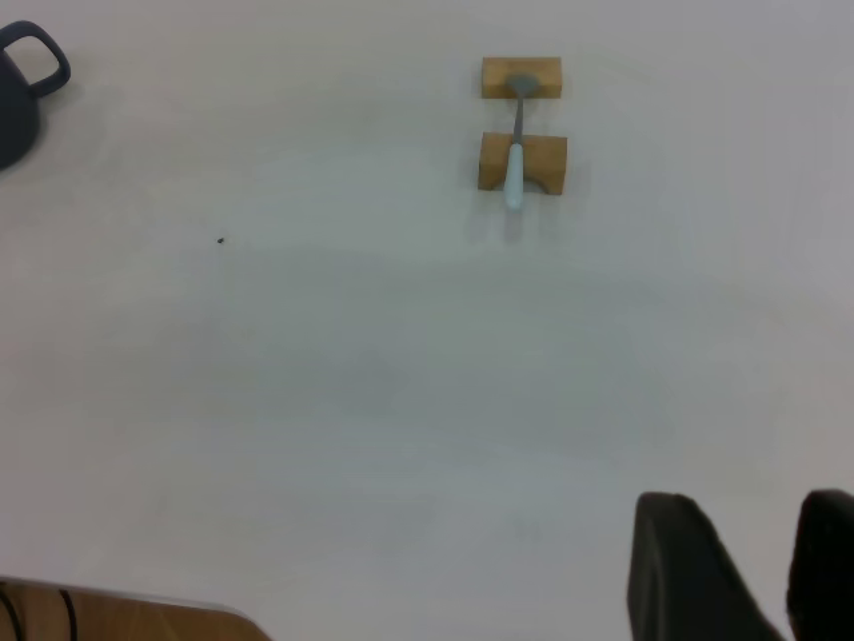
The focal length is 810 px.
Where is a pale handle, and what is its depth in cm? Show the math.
Location: (514, 183)
Endpoints: (513, 144), (513, 210)
Size in the image = 210 - 144 = 66 px
Actual size ~ 4.8 cm
Distance from the camera = focal length * actual size / size in the image = 810 * 4.8 / 66 = 58.9 cm
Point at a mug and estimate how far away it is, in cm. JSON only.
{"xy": [22, 114], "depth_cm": 61.8}
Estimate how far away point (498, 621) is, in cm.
44.7
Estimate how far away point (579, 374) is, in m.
0.520
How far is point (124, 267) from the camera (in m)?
0.565
